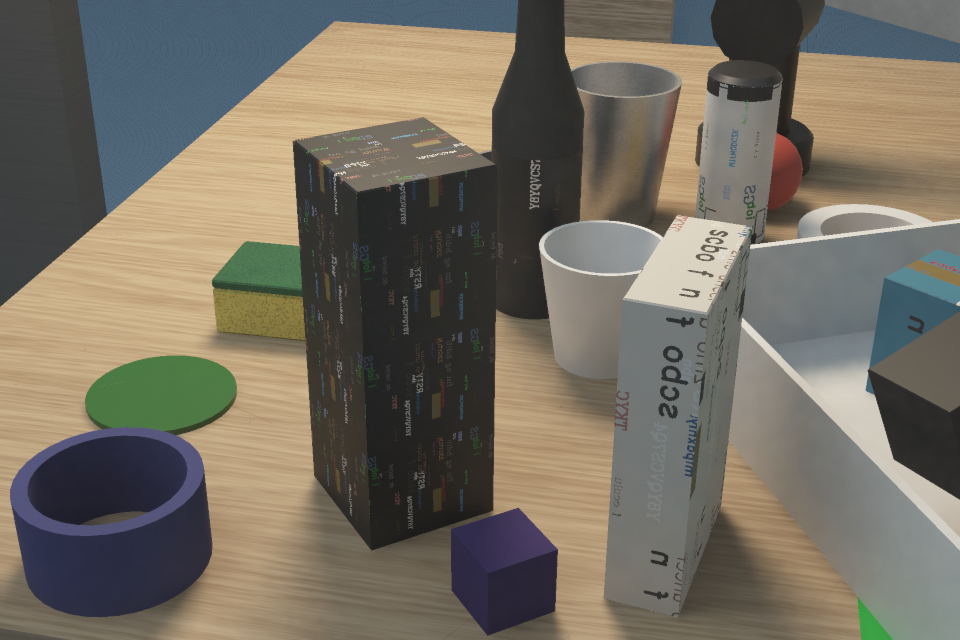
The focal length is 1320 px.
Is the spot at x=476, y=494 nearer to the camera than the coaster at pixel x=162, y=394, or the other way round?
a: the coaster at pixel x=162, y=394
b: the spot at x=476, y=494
b

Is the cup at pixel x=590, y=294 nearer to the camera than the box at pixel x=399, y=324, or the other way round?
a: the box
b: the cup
a

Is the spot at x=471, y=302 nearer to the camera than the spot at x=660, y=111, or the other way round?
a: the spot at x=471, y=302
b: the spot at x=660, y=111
a

